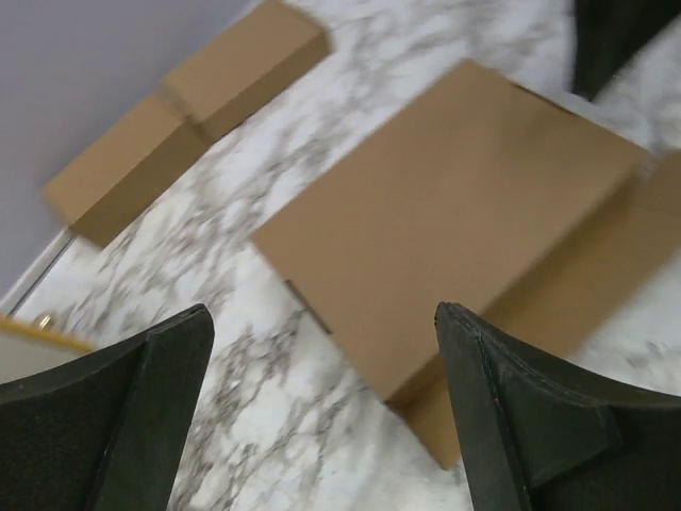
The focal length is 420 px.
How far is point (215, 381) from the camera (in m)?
0.38
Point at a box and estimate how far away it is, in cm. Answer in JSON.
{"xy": [129, 167], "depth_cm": 46.7}
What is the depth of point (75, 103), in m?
0.49
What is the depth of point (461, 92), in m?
0.36
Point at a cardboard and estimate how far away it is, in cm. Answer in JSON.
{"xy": [491, 201], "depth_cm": 30.7}
